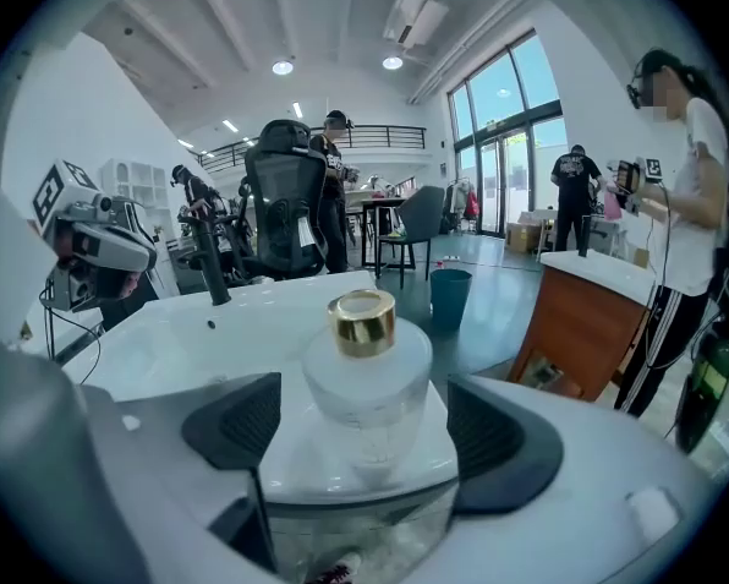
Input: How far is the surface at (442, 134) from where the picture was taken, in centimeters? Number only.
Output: 416.1
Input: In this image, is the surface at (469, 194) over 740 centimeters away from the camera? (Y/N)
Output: N.
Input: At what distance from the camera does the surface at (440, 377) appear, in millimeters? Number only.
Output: 715
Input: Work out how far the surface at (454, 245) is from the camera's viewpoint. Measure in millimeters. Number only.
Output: 3149
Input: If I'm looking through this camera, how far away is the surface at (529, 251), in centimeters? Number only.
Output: 249.5
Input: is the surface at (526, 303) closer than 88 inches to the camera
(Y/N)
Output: Y.
